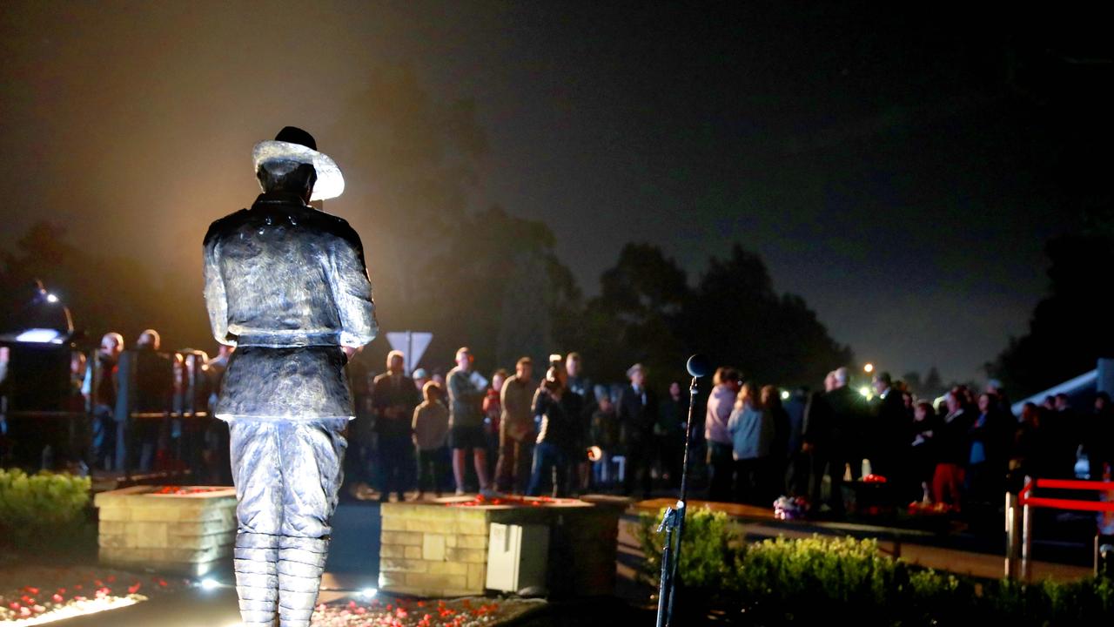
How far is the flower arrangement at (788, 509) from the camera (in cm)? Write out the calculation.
Edge pixels: (772, 507), (808, 507)
Real size ≈ 31.0 cm
Apparent size = 808 − 772 = 36 px
Focal length ≈ 1140 px
Distance from the camera = focal length × real size ÷ apparent size = 1140 × 31.0 ÷ 36 = 981.7 cm
